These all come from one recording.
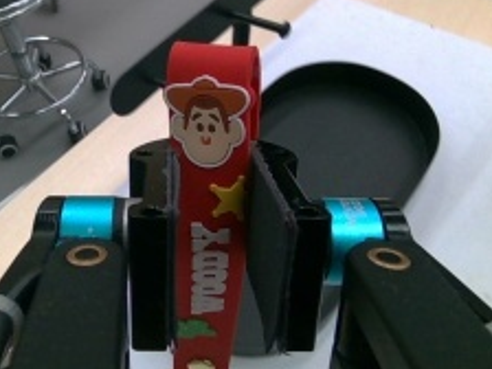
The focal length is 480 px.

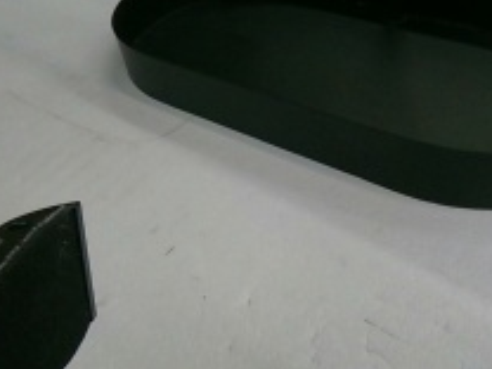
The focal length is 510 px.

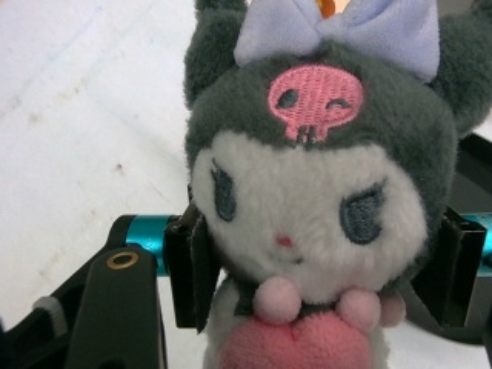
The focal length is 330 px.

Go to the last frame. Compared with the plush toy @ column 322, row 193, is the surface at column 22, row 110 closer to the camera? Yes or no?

No.

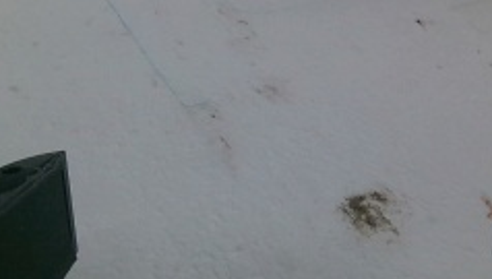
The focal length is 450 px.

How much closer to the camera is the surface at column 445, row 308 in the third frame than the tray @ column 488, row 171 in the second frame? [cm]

11.0 cm.

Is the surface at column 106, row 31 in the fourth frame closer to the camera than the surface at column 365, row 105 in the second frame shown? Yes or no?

Yes.

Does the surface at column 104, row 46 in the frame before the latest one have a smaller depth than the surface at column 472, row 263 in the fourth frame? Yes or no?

No.

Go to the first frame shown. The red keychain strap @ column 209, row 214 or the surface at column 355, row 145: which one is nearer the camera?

The red keychain strap @ column 209, row 214.

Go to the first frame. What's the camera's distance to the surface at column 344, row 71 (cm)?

Roughly 47.7 cm.

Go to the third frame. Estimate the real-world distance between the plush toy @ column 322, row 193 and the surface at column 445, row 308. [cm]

Roughly 4.8 cm.

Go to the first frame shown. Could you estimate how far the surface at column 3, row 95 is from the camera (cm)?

Roughly 130.1 cm.

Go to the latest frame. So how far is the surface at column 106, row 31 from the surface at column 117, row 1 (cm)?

Roughly 2.9 cm.

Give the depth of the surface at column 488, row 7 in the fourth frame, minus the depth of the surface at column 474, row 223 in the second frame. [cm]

11.3 cm.

